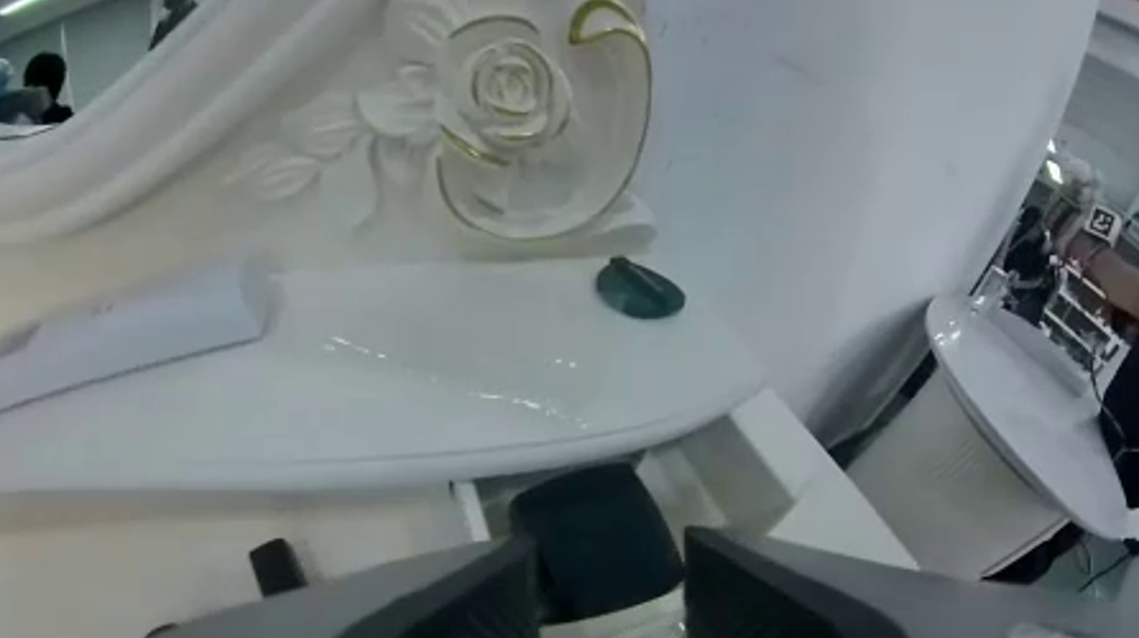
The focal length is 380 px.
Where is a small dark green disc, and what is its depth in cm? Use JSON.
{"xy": [642, 289], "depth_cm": 22.0}
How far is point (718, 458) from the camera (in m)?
0.203
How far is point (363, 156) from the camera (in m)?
0.156
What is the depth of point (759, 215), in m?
0.339
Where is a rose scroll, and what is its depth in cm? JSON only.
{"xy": [512, 90], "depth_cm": 15.0}
